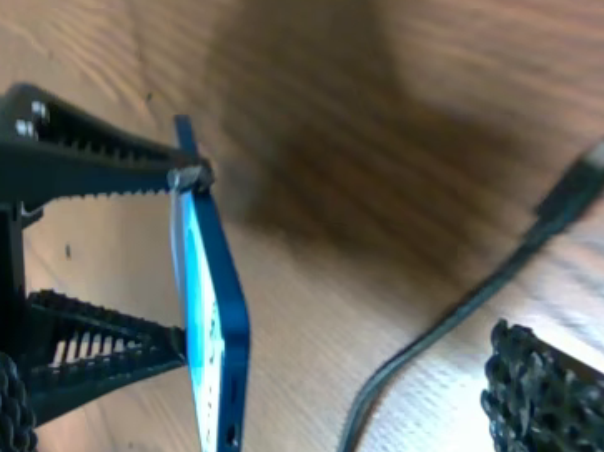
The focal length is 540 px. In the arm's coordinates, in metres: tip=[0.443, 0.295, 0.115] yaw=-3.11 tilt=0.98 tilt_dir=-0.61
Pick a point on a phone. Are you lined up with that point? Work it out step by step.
Phone: pixel (208, 284)
Going straight down, the gripper lands at: (532, 331)
Offset right in the picture ≈ -0.041 m
Offset up in the picture ≈ 0.016 m
Picture right, in the arm's axes = (cos(yaw), sin(yaw)) = (cos(-3.11), sin(-3.11)) = (-1.000, -0.032)
Picture up, in the arm's axes = (-sin(yaw), cos(yaw)) = (0.032, -1.000)
Move = offset right * picture right + offset up * picture up = -0.041 * (-1.000, -0.032) + 0.016 * (0.032, -1.000) = (0.042, -0.015) m
Goal = tip + move = (0.443, 0.295) + (0.042, -0.015) = (0.485, 0.280) m
Distance to move = sqrt(0.042^2 + (-0.015)^2) = 0.045 m
Lined up (within 0.02 m)? 0.045 >= 0.02, so no
